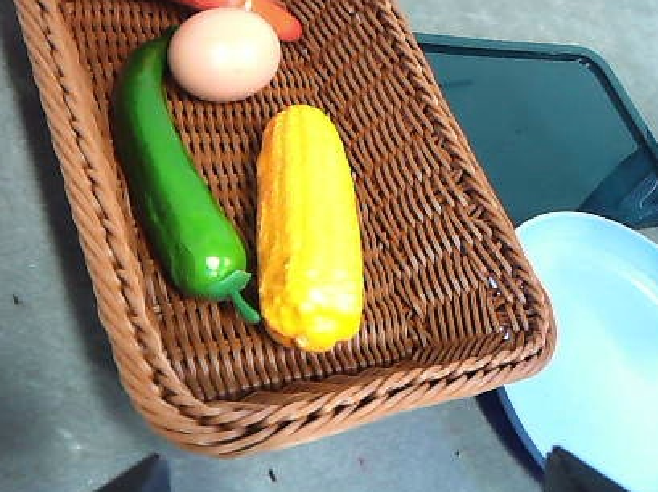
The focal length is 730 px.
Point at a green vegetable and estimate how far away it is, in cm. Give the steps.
Pixel: (172, 190)
Edges: (136, 204), (204, 180)
Size in the image = √((204 − 136)² + (204 − 180)²) = 72 px
Actual size ≈ 3.1 cm
Depth = focal length × actual size ÷ size in the image = 730 × 3.1 ÷ 72 = 31.4 cm
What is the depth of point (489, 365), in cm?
30.7
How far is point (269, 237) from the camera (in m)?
0.315
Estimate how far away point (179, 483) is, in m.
0.289
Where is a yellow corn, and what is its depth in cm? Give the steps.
Pixel: (311, 230)
Edges: (257, 231), (360, 226)
Size in the image = √((360 − 257)² + (231 − 226)²) = 103 px
Actual size ≈ 4.5 cm
Depth = focal length × actual size ÷ size in the image = 730 × 4.5 ÷ 103 = 31.9 cm
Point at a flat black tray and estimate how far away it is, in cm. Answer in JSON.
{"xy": [525, 119], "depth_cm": 51.5}
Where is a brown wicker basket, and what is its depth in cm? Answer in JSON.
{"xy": [60, 150], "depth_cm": 26.6}
